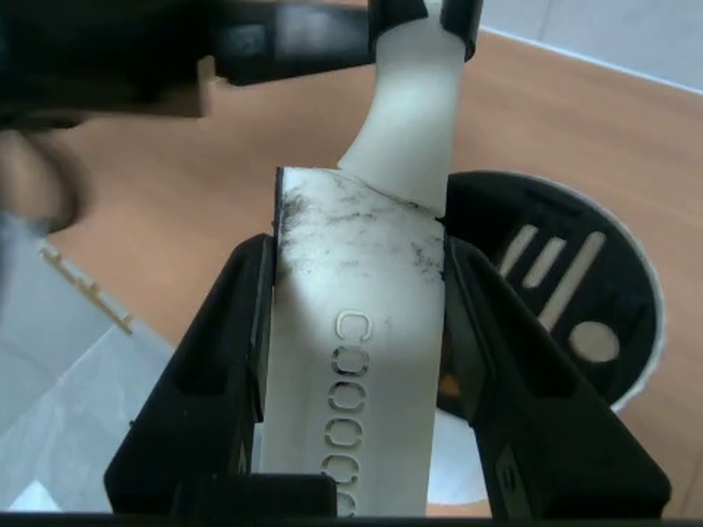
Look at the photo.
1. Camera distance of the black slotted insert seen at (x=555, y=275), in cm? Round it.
Maybe 24 cm.
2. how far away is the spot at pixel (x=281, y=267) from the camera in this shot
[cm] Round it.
It's roughly 12 cm from the lens.
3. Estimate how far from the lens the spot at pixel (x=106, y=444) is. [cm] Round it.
124 cm or so.
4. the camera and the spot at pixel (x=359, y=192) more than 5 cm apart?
Yes
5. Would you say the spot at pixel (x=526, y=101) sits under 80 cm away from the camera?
Yes
